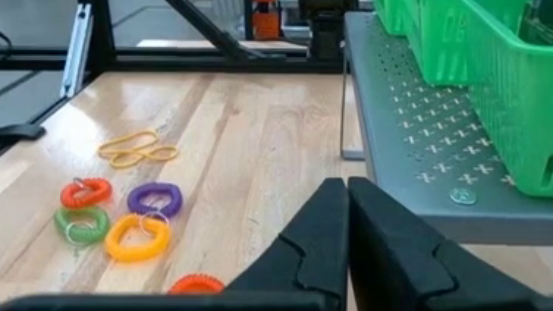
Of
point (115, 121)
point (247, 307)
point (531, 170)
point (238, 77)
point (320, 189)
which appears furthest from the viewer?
point (238, 77)

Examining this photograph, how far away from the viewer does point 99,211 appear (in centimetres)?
41.8

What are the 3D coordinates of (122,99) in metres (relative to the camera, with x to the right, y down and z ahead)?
(-0.210, -0.078, 0.653)

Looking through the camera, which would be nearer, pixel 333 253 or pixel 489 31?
pixel 333 253

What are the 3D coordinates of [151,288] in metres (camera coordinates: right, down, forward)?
(-0.089, 0.094, 0.351)

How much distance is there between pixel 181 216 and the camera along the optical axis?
1.393 ft

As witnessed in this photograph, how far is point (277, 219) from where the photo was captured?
42.2cm

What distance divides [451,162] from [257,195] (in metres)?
0.281

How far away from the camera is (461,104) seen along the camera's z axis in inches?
9.33

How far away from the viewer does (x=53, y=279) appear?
14.16 inches

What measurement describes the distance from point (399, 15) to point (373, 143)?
17.0 centimetres

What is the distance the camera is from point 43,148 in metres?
0.531

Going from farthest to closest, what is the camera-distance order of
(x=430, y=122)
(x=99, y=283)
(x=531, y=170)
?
1. (x=99, y=283)
2. (x=430, y=122)
3. (x=531, y=170)

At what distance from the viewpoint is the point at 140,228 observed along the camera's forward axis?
406mm

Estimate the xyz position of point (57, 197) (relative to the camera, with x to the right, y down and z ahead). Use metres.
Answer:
(-0.201, 0.038, 0.450)

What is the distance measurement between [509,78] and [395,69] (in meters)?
0.141

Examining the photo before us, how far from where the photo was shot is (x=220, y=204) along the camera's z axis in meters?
0.439

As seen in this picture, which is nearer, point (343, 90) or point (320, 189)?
point (320, 189)

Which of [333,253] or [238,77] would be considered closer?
[333,253]

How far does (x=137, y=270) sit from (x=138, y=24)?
10.361 ft

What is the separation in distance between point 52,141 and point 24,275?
22.2 centimetres

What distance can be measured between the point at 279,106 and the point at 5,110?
2.366m

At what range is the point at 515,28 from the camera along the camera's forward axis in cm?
23.1
